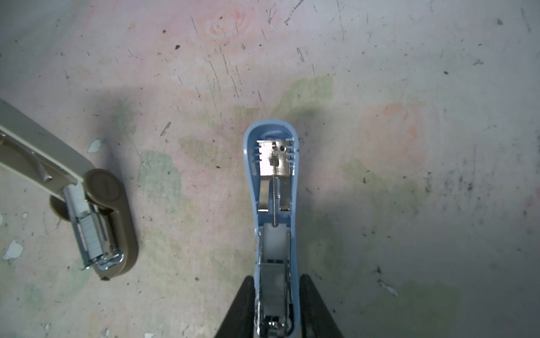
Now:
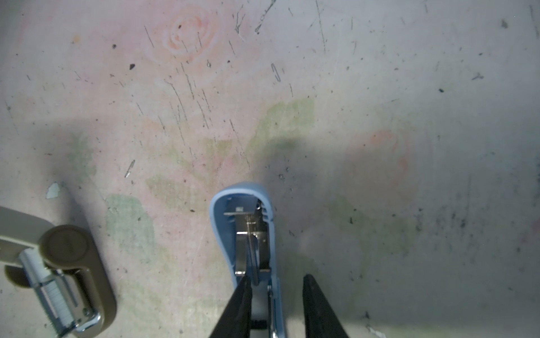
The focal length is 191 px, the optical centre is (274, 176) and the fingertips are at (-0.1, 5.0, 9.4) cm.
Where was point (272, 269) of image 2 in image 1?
[292, 210]
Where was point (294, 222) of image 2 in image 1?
[311, 180]
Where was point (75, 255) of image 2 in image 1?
[110, 196]
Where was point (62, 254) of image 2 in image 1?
[100, 192]
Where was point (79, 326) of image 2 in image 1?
[103, 263]
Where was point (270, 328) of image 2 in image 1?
[287, 265]
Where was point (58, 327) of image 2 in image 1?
[85, 259]
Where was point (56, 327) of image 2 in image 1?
[84, 259]
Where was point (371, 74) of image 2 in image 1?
[383, 58]
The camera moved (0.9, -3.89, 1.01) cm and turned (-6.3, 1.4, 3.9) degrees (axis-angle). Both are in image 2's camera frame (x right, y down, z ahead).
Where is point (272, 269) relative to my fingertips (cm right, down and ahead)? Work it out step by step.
Same point in image 1: (292, 210)
Lens distortion: small
With the camera's turn undone = (292, 210) rotated by (6.3, -1.4, -3.9) degrees = (289, 188)
Shift in y = 188 − 269 = -81 px
Pixels from centre = 188 − 176 = 12 px
Depth = (focal length × move down − pixels from centre × move ahead) ÷ shift = (191 × (-3.89) − 12 × 1.01) ÷ (-81) = (-742.99 − 12.12) ÷ (-81) = -755.11 ÷ (-81) = 9.3 cm
Right of the camera ≈ -0.1 cm
Down from the camera ≈ 4.2 cm
Offset = (right, down, depth) − fingertips = (-0.1, 4.2, 9.3) − (-0.1, 5.0, 9.4) = (0.0, -0.8, -0.1) cm
Would the fingertips close on that exact spot? yes
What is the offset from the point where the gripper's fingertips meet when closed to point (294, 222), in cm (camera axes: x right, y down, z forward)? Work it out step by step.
Same point in image 1: (311, 180)
Lens distortion: small
With the camera's turn undone = (311, 180) rotated by (6.3, -1.4, -3.9) degrees = (306, 157)
Shift in y = 157 − 222 = -65 px
Pixels from centre = 157 − 176 = -19 px
Depth = (focal length × move down − pixels from centre × move ahead) ÷ shift = (191 × (-3.89) − (-19) × 1.01) ÷ (-65) = (-742.99 − (-19.19)) ÷ (-65) = -723.8 ÷ (-65) = 11.1 cm
Right of the camera ≈ 1.2 cm
Down from the camera ≈ 2.5 cm
Offset = (right, down, depth) − fingertips = (1.2, 2.5, 11.1) − (-0.1, 5.0, 9.4) = (1.3, -2.5, 1.7) cm
Would the fingertips close on that exact spot? no
